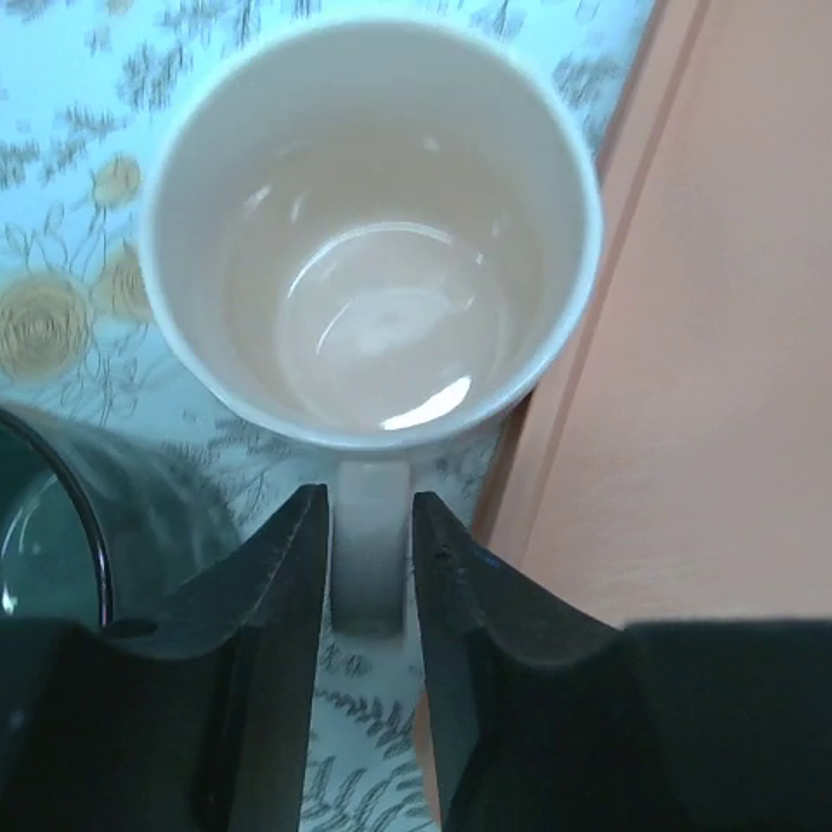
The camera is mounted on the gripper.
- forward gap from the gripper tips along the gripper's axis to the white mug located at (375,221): 7 cm
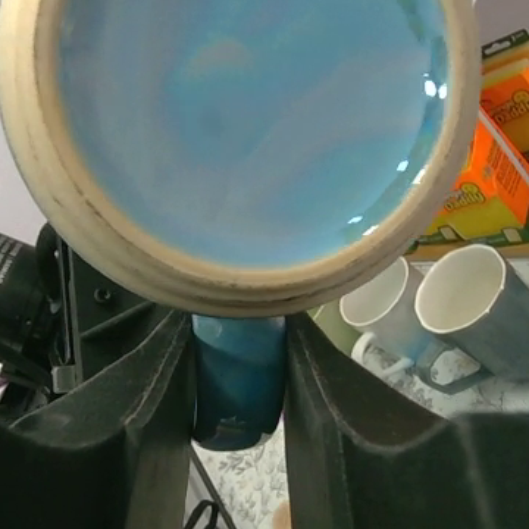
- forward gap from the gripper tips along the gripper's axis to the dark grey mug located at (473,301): 18 cm
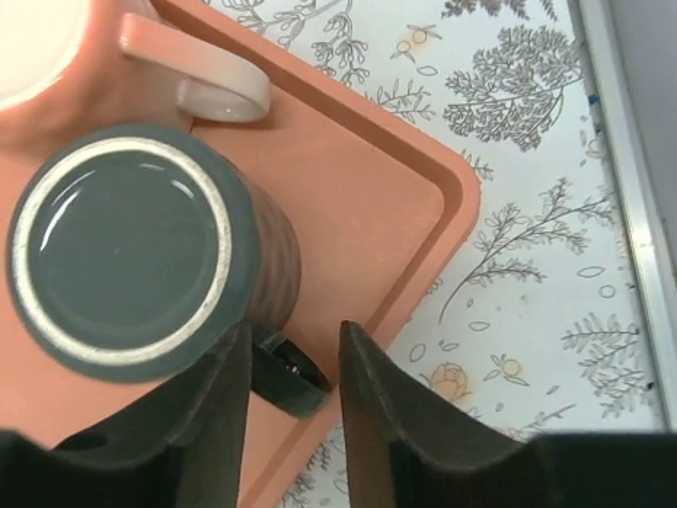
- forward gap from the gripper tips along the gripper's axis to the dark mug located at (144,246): 3 cm
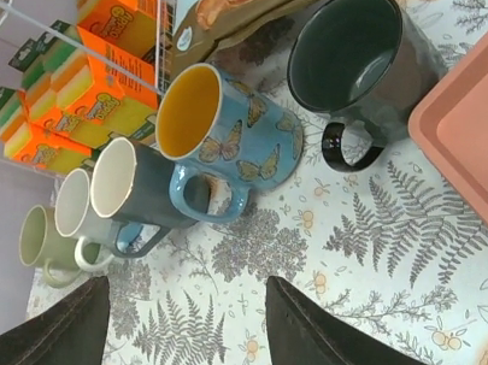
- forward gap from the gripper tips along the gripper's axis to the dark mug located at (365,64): 28 cm
